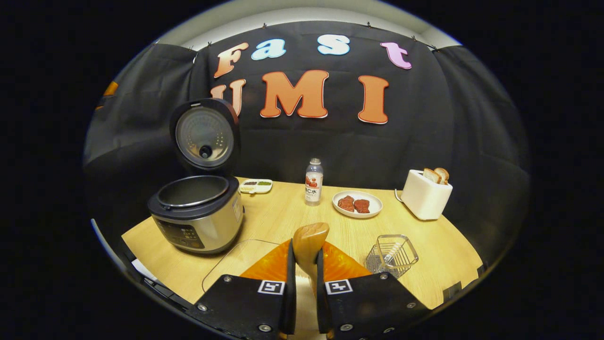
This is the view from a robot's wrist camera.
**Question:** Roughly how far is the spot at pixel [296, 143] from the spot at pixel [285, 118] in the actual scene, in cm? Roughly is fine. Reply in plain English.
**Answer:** Approximately 16 cm.

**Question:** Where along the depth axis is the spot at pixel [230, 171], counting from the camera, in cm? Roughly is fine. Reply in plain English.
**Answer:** Approximately 42 cm.

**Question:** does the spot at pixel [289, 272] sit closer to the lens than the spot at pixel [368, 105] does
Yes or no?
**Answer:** yes

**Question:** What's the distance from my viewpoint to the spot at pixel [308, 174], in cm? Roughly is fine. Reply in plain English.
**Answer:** It's 53 cm away.

